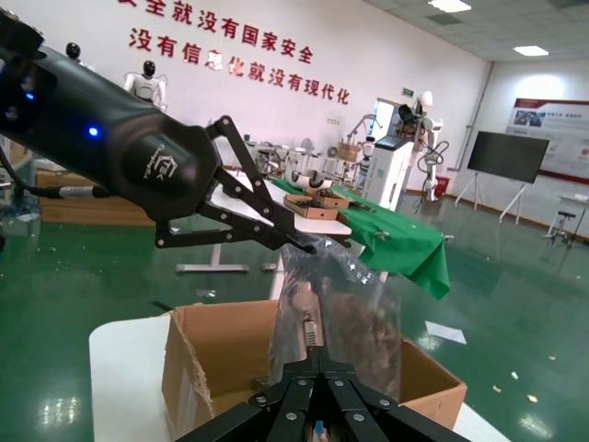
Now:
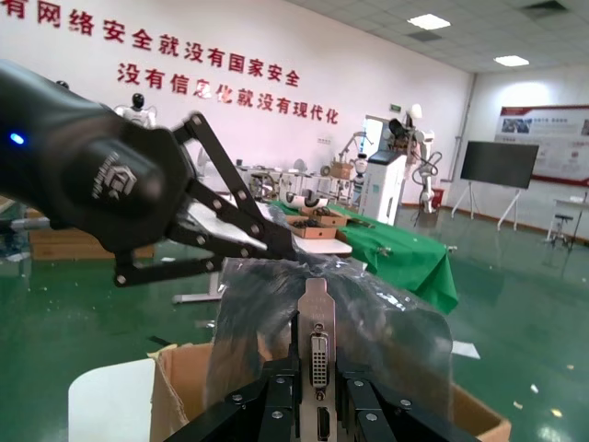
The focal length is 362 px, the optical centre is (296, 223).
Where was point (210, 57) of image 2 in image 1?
[223, 27]
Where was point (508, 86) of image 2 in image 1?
[525, 76]
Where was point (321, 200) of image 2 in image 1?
[325, 181]
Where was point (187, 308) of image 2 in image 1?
[189, 277]
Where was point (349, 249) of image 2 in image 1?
[348, 231]
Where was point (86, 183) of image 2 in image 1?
[140, 168]
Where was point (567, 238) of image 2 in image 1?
[567, 235]
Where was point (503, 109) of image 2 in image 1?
[518, 100]
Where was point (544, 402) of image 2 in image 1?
[522, 388]
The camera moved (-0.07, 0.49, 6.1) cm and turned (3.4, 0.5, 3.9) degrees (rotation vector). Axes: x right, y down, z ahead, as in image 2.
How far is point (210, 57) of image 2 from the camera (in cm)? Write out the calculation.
Match in image 1: (223, 27)
Lens distortion: small
Without the rotation = (223, 27) rotated by (-3.4, -0.5, -3.9) degrees = (210, 59)
Parallax in y = 59 - 57 = 2 px, too small to triangulate
Depth by eye ≈ 589.2 cm
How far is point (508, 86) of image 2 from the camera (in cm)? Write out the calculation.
Match in image 1: (525, 76)
Lens distortion: small
Without the rotation = (525, 76) rotated by (-3.4, -0.5, -3.9) degrees = (506, 87)
Parallax in x = 506 - 508 = -2 px, too small to triangulate
Depth by eye ≈ 663.6 cm
